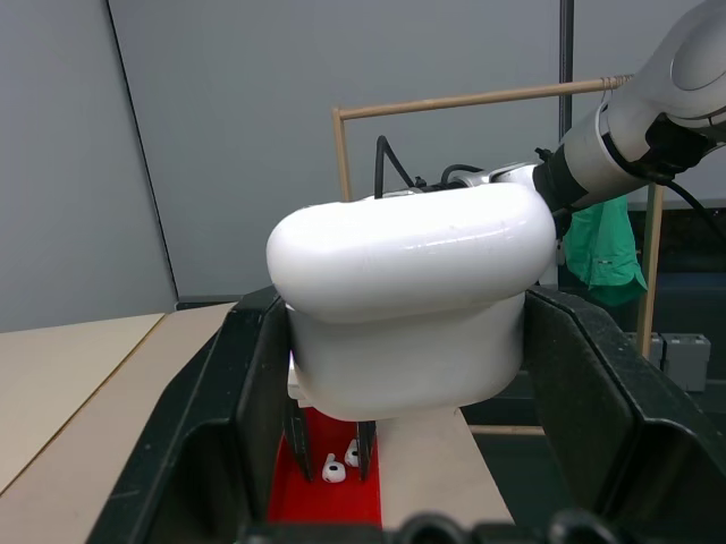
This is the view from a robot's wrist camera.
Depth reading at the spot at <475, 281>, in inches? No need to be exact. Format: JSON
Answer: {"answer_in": 3}
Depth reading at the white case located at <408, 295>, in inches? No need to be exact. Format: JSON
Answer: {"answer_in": 3}
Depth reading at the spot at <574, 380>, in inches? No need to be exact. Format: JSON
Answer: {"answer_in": 3}
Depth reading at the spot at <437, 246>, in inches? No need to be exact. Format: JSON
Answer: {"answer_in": 3}
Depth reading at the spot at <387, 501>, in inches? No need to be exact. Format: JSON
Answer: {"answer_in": 12}
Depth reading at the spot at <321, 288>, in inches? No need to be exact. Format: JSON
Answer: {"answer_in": 3}
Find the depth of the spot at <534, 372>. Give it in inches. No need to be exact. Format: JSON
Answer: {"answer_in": 4}
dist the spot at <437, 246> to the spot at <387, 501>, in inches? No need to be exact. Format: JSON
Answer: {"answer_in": 11}
